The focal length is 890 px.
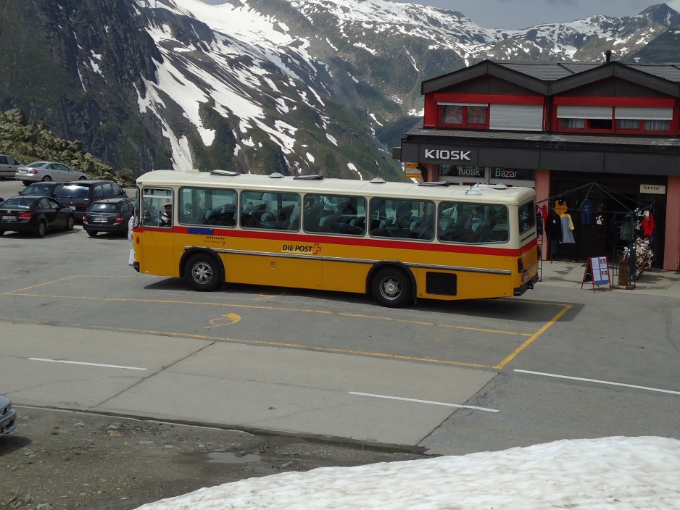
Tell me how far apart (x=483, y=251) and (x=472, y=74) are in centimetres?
1379

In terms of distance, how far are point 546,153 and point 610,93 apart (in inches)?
130

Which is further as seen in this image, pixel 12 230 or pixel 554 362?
pixel 12 230

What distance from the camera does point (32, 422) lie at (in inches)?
538

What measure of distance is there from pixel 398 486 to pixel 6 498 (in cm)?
509

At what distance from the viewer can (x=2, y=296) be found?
23.4 m

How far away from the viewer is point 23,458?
39.5ft

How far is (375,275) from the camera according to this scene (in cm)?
2225

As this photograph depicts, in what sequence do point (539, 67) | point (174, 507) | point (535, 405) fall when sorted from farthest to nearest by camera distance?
point (539, 67) > point (535, 405) > point (174, 507)

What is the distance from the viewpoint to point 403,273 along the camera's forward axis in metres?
21.9

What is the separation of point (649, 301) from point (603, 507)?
18.6 meters

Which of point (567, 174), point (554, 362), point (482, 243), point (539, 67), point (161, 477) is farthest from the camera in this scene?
point (539, 67)

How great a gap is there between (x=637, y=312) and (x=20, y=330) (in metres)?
14.9

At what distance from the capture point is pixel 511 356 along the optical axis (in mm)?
18221

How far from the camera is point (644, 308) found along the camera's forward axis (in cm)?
2315

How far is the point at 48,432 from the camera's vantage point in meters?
13.2

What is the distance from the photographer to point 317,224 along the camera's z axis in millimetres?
22358

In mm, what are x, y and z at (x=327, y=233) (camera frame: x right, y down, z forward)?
(-320, -538, 22320)

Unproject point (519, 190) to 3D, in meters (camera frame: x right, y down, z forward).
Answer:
(4.33, -1.55, 21.49)

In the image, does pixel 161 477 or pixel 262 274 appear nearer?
pixel 161 477

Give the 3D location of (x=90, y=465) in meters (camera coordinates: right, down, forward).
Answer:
(-3.31, 2.79, 11.78)

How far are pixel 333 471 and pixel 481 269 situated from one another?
11.9 m

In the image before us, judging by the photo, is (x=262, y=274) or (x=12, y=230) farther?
(x=12, y=230)
